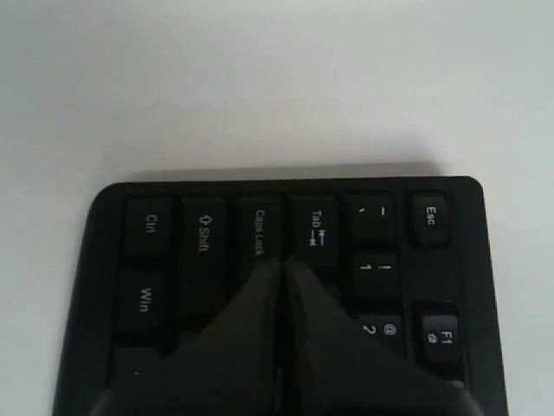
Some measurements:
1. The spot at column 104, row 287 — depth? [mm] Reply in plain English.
The estimated depth of the spot at column 104, row 287 from the camera is 142 millimeters.
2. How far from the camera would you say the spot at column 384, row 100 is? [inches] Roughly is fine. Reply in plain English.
From the viewpoint of this photo, the spot at column 384, row 100 is 7 inches away.
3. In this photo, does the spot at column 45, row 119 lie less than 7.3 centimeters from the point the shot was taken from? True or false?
False
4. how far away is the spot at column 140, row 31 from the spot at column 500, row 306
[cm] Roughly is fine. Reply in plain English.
distance from the spot at column 500, row 306 to the spot at column 140, row 31 is roughly 18 centimeters
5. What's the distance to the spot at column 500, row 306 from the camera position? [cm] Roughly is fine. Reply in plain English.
The spot at column 500, row 306 lies at roughly 15 centimeters from the camera.
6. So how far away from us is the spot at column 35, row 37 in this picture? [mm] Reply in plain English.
The camera sees the spot at column 35, row 37 at a depth of 180 millimeters.
